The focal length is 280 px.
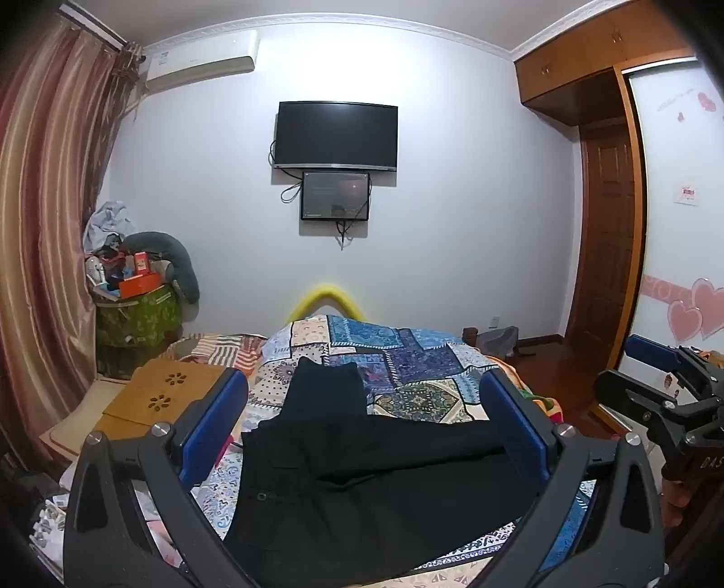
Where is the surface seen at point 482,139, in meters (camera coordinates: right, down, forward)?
(0.855, -1.104, 1.661)

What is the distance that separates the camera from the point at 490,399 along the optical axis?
0.334 feet

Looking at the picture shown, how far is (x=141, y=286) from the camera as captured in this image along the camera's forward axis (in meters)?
1.152

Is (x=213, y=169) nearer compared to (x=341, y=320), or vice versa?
(x=341, y=320)

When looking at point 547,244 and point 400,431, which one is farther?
point 547,244

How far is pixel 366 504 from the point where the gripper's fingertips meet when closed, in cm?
33.7

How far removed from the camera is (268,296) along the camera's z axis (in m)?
1.729

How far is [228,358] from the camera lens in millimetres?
1004

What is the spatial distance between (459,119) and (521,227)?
3.111ft

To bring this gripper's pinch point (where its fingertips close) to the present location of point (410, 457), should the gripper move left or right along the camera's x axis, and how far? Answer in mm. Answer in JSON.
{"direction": "right", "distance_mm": 79}

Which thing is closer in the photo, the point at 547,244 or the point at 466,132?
the point at 466,132

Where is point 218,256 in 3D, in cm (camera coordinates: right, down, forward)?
(-93.1, -22.7, 160.7)

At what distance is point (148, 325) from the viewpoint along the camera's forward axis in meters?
1.193

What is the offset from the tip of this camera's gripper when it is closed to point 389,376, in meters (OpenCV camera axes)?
(0.079, 0.223, 0.696)

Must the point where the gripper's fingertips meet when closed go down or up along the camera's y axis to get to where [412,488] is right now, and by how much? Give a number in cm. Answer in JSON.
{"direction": "down", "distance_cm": 26.6}

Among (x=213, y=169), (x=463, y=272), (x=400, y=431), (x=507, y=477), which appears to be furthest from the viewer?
(x=463, y=272)

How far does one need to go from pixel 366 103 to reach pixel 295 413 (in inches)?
66.27

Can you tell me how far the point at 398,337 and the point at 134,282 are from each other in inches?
54.33

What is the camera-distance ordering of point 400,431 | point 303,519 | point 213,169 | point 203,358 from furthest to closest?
1. point 213,169
2. point 203,358
3. point 400,431
4. point 303,519

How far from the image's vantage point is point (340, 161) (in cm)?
151.0

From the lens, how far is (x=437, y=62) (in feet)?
4.774

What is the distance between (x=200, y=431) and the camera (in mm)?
73

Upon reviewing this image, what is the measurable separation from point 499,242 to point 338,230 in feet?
3.882

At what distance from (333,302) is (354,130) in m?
1.090

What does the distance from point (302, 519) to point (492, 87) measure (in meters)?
2.535

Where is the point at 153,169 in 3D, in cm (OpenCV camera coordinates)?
(-144.8, -84.2, 137.2)

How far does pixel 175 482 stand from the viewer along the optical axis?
4.7 centimetres
